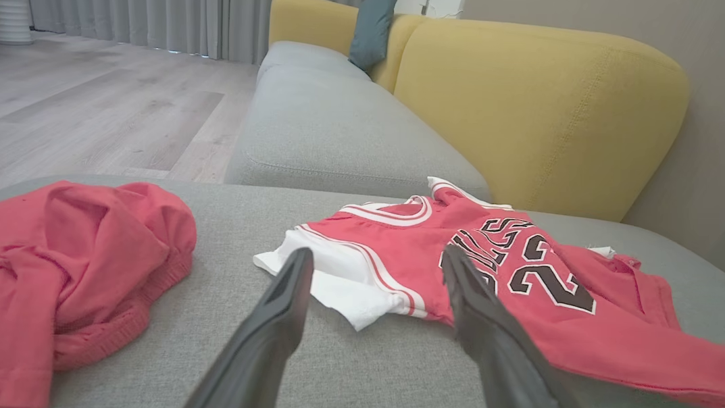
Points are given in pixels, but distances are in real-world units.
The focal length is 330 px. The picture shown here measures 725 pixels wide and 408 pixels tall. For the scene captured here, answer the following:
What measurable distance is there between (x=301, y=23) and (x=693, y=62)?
8.012 feet

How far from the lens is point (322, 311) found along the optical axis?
254 mm

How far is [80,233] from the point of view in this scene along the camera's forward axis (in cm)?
20.3

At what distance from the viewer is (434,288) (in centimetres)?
27.7

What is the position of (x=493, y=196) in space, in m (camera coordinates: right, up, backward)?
(0.315, 0.018, -0.783)

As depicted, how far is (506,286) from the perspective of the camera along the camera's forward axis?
0.304m

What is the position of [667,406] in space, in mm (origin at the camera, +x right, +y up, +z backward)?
(243, -160, -230)

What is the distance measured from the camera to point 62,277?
0.186m

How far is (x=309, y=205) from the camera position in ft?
1.350

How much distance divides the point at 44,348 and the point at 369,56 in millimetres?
1874

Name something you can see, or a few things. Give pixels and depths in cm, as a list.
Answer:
- sleeve (342, 292): 25.1 cm

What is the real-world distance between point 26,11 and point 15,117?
182.9 cm

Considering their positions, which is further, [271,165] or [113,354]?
[271,165]

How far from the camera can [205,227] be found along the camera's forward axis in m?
0.325

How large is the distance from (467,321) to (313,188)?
0.549 m

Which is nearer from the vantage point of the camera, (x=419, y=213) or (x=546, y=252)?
(x=546, y=252)

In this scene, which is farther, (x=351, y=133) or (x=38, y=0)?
(x=38, y=0)

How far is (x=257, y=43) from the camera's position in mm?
3345
